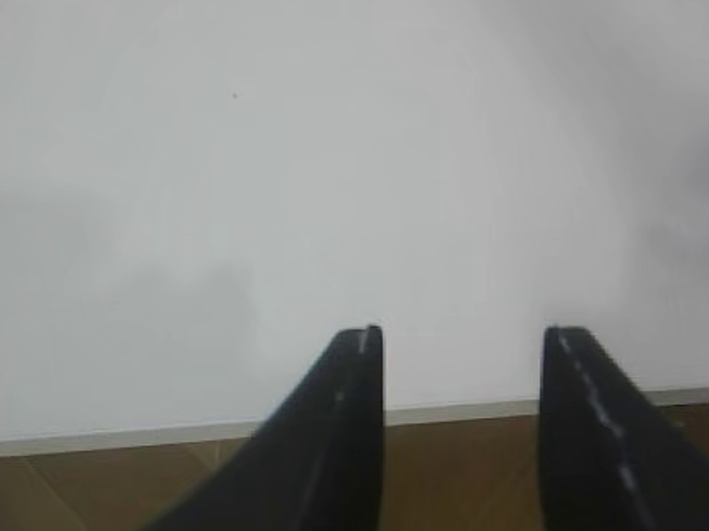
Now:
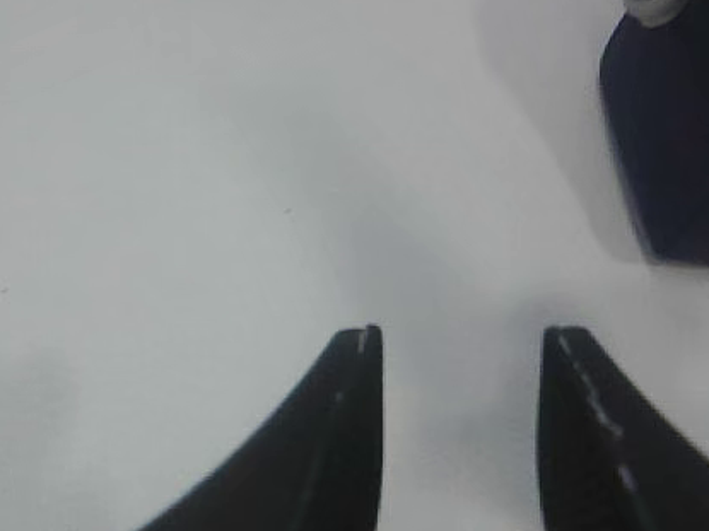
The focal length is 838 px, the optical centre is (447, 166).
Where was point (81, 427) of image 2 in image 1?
[314, 222]
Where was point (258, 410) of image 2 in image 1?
[474, 208]
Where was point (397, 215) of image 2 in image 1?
[601, 18]
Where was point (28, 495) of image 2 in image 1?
[275, 279]
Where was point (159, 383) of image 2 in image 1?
[380, 183]
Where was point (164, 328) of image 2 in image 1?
[379, 134]
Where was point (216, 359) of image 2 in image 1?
[430, 161]
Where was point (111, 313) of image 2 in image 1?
[330, 121]
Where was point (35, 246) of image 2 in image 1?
[256, 62]
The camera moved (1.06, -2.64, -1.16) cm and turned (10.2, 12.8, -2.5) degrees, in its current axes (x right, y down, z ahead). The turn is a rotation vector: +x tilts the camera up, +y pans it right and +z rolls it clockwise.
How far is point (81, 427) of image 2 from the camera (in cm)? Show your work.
Match in image 1: (314, 222)
Lens distortion: small
Without the rotation = (314, 222) rotated by (-10.2, -12.8, 2.5) degrees = (98, 374)
Disparity in y = 374 - 427 = -53 px
Pixels from centre = 374 - 166 = 208 px
Depth = (focal length * move down - pixels from centre * move ahead) / disparity = (838 * (-2.64) - 208 * (-1.16)) / (-53) = (-2212.32 - (-241.28)) / (-53) = -1971.04 / (-53) = 37.2 cm
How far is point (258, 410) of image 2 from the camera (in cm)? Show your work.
Match in image 1: (474, 208)
Lens distortion: small
Without the rotation = (474, 208) rotated by (-10.2, -12.8, 2.5) degrees = (277, 360)
Disparity in y = 360 - 410 = -50 px
Pixels from centre = 360 - 166 = 194 px
Depth = (focal length * move down - pixels from centre * move ahead) / disparity = (838 * (-2.64) - 194 * (-1.16)) / (-50) = (-2212.32 - (-225.04)) / (-50) = -1987.28 / (-50) = 39.7 cm
